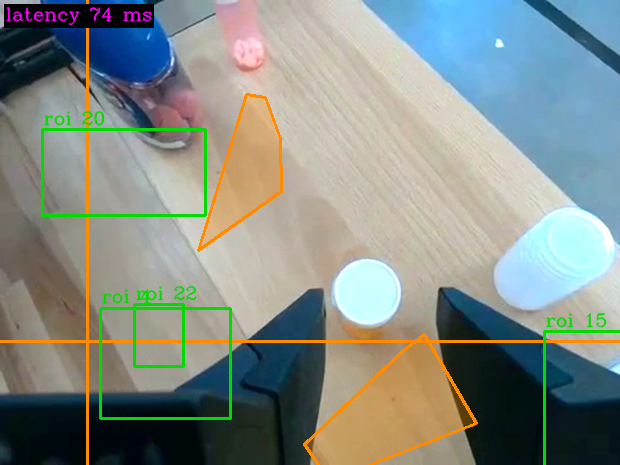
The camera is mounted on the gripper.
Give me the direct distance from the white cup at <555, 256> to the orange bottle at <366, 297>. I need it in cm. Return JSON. {"result_cm": 8.0}
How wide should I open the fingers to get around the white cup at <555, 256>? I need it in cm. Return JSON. {"result_cm": 3.3}
